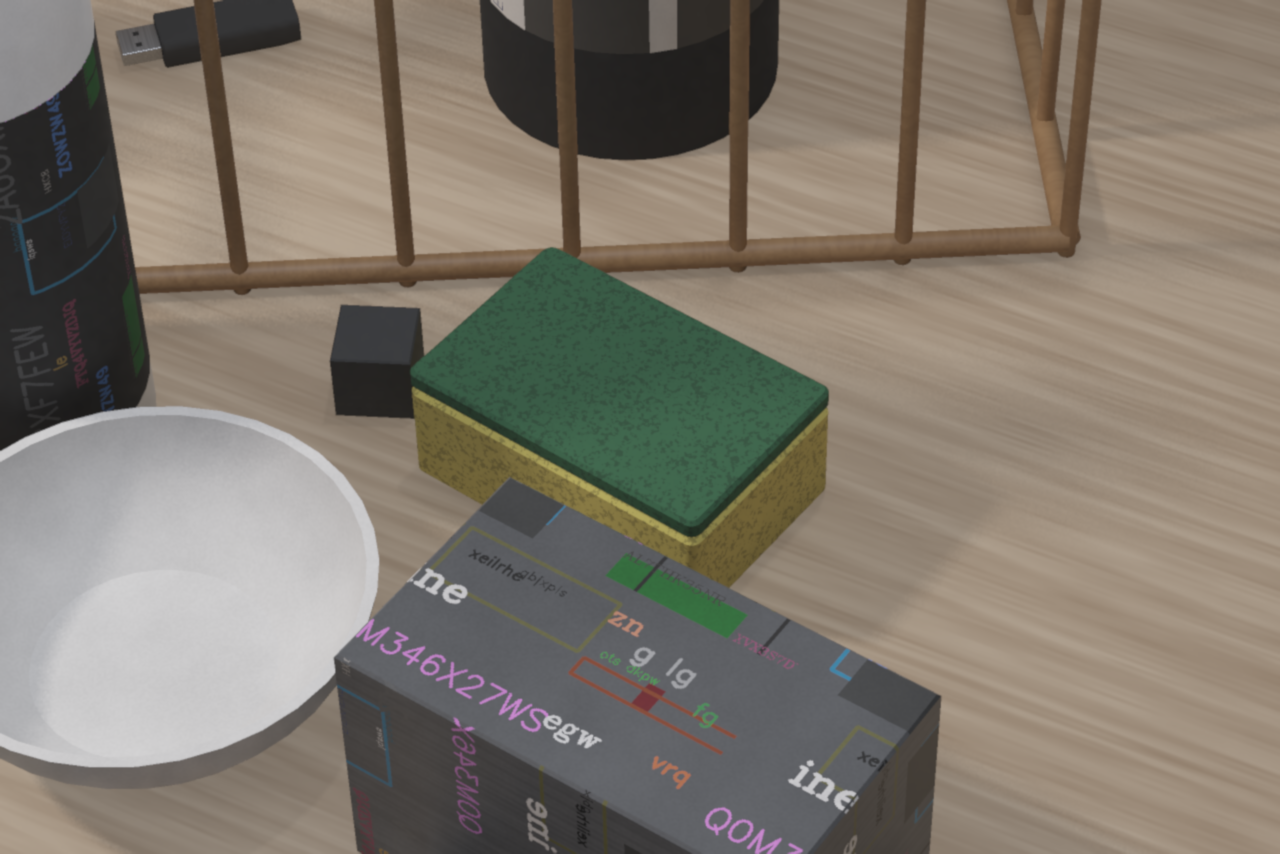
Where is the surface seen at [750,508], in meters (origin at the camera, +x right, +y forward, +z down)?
(0.028, 0.863, 0.021)

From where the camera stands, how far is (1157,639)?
2.831ft

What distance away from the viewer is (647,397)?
87.1 centimetres

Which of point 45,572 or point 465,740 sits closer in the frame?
point 465,740

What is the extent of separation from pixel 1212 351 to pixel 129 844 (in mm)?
323

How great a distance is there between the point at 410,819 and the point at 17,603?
0.134 metres

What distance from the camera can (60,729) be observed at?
84.3 centimetres

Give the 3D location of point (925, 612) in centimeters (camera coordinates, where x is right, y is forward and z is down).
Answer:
(7.3, 87.0, 4.7)

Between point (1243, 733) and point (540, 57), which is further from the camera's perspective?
point (540, 57)

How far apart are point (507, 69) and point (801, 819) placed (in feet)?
1.069

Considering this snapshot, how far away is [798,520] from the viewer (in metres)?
0.893

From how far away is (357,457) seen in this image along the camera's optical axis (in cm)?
91.1

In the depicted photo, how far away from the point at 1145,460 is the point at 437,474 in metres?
0.187

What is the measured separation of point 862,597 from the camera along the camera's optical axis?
874 mm

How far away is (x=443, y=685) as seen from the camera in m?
0.761

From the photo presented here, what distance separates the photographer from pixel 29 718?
2.764 ft

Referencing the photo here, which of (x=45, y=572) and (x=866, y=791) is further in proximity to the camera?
(x=45, y=572)
